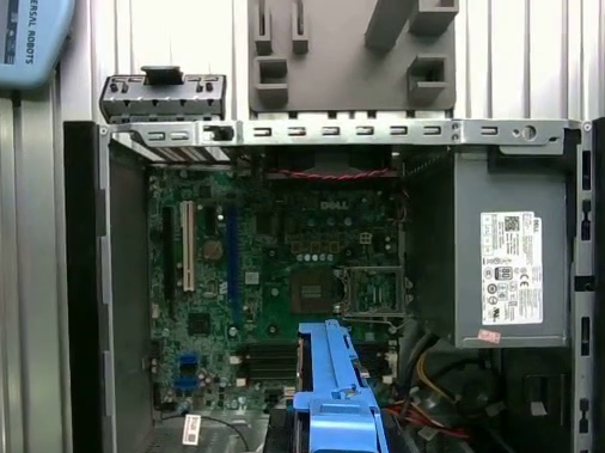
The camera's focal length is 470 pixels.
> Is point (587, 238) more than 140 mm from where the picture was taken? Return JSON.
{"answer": true}
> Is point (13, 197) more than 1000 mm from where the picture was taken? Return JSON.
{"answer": false}
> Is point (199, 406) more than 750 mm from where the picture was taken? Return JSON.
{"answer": false}
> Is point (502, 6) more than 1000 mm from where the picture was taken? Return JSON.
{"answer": false}
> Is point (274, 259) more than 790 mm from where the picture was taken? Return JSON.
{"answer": false}
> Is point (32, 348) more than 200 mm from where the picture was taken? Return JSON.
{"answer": true}
